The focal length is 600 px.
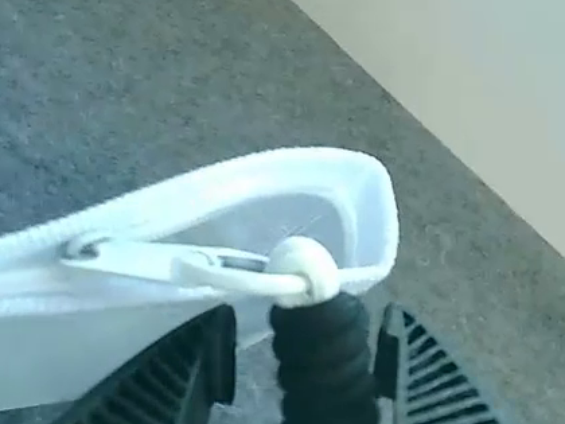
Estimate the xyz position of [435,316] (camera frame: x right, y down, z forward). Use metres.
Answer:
(0.100, 0.069, 0.399)

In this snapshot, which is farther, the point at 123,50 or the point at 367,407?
the point at 123,50

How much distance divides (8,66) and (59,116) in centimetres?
5.0

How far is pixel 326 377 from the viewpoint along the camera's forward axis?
119 millimetres

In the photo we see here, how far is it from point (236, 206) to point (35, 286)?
4.4cm

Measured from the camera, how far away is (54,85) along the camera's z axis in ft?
1.297

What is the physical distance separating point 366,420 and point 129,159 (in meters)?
0.292

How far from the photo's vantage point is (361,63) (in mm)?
550

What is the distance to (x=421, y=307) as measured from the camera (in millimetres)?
399

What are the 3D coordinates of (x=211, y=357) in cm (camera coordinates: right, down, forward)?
(-1.3, 2.7, 11.4)

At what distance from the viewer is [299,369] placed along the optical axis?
0.120 m

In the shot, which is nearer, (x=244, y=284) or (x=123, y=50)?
(x=244, y=284)

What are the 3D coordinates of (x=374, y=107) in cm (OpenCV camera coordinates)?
(7.9, -9.0, 52.0)

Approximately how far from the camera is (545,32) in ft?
1.450

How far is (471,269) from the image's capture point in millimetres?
442

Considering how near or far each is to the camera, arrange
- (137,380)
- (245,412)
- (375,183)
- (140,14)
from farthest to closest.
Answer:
1. (140,14)
2. (245,412)
3. (375,183)
4. (137,380)

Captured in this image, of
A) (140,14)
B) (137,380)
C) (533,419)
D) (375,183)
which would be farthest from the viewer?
(140,14)

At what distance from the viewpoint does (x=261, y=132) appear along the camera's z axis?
1.457 feet

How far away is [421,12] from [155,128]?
243 millimetres

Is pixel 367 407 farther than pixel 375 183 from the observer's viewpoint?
No

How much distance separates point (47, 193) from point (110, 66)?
4.90 inches

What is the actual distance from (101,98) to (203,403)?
0.330 meters

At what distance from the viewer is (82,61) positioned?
41.9 centimetres
